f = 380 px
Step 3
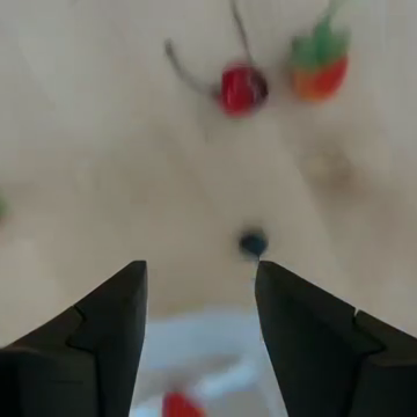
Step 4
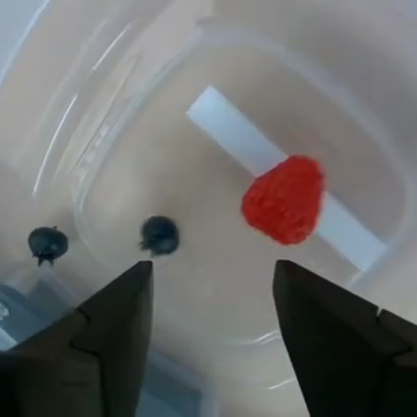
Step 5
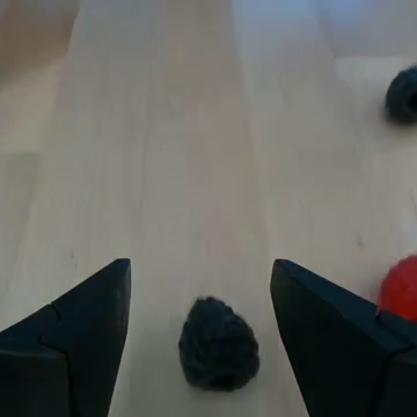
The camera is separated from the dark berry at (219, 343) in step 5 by eleven centimetres.
